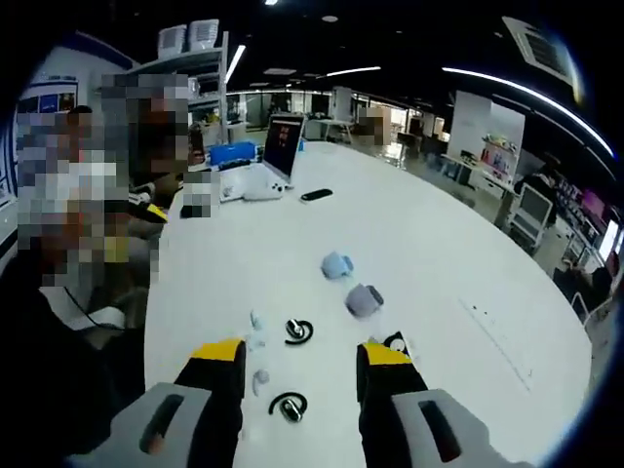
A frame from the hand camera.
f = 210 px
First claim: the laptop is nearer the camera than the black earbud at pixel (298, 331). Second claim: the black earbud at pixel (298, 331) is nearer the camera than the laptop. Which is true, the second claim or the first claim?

the second claim

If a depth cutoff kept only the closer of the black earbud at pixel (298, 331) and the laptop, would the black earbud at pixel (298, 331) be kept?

yes

